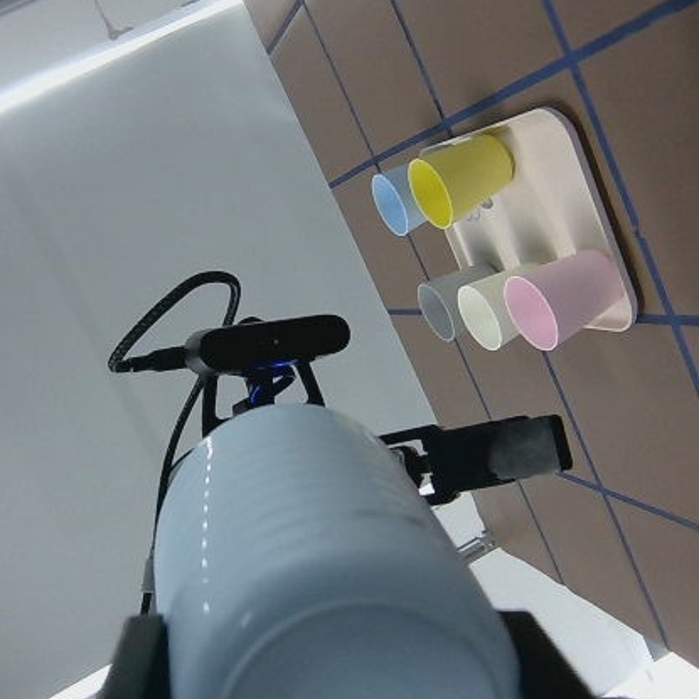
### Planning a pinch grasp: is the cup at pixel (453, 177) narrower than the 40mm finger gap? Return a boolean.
False

